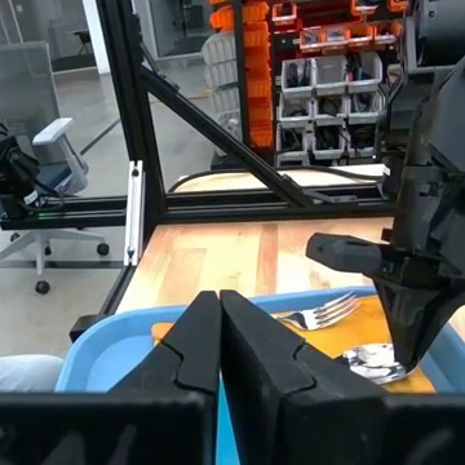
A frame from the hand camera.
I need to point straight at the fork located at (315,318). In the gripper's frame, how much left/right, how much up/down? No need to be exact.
13 cm right; 16 cm down
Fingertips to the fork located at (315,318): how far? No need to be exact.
33 cm
